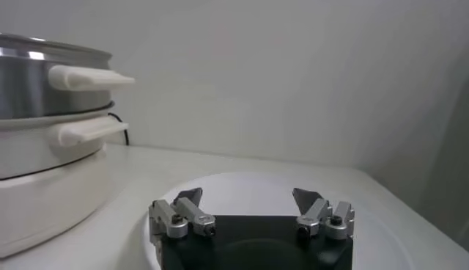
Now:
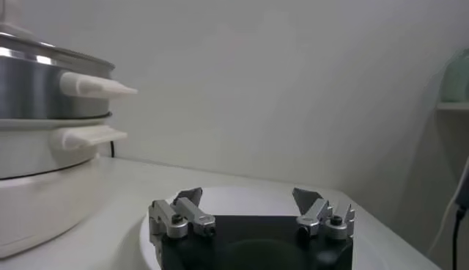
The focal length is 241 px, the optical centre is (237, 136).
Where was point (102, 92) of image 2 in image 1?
[93, 84]
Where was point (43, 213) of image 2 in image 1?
[50, 208]
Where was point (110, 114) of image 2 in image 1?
[112, 104]
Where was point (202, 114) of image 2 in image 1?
[212, 99]
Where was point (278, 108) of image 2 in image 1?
[291, 89]
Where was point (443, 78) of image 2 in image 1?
out of view
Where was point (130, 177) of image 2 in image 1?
[142, 165]
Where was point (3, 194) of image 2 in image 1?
[6, 193]
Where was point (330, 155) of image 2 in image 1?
[349, 137]
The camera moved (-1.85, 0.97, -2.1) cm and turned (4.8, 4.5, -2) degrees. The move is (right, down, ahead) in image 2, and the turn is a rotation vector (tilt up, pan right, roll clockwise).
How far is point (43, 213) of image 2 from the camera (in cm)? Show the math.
Same point in image 1: (50, 208)
Lens distortion: small
Corrected for the turn = (50, 208) rotated by (-4.8, -4.5, 2) degrees = (8, 229)
Shift in x = 8 − 43 = -35 px
Pixels from centre = 8 − 237 = -229 px
Depth = (focal length × move right − pixels from centre × move ahead) / shift = (241 × (-1.85) − (-229) × (-2.1)) / (-35) = (-445.85 − 480.9) / (-35) = -926.75 / (-35) = 26.5 cm
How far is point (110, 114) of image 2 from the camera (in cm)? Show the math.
Same point in image 1: (112, 104)
Lens distortion: small
Corrected for the turn = (112, 104) rotated by (-4.8, -4.5, 2) degrees = (89, 119)
Shift in x = 89 − 110 = -21 px
Pixels from centre = 89 − 237 = -148 px
Depth = (focal length × move right − pixels from centre × move ahead) / shift = (241 × (-1.85) − (-148) × (-2.1)) / (-21) = (-445.85 − 310.8) / (-21) = -756.65 / (-21) = 36.0 cm
